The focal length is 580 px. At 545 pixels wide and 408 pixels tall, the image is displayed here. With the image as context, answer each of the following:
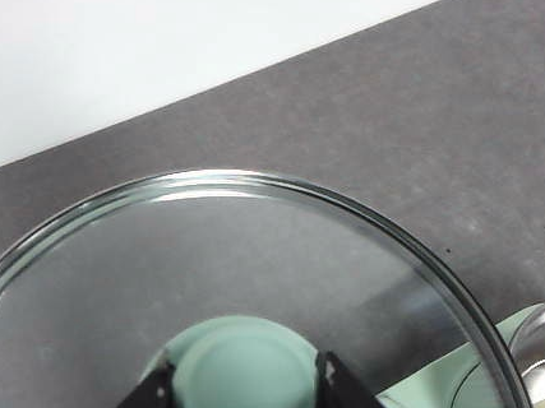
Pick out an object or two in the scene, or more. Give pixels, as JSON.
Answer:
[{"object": "glass lid", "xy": [211, 351]}]

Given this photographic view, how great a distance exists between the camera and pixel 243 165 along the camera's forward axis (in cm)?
59.2

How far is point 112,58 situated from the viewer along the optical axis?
54.5cm

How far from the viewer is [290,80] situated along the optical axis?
663 millimetres

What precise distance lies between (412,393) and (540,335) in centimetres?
9.6

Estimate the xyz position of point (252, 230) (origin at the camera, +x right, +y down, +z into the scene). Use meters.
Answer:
(-0.018, 0.023, 0.512)

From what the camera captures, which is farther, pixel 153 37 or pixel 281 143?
pixel 281 143

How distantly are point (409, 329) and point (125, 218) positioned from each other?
36.5cm

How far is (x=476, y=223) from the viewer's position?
572 millimetres

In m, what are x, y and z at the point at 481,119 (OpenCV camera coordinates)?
(0.227, -0.092, 0.650)

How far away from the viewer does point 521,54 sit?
0.715 meters

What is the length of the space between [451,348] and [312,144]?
25.4 cm

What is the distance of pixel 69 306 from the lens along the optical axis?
1.523ft

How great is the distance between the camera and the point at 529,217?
0.580m

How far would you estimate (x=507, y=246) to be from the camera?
0.559m

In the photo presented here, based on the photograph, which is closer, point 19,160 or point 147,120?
point 19,160

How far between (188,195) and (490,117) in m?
0.553

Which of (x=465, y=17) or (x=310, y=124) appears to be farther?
(x=465, y=17)
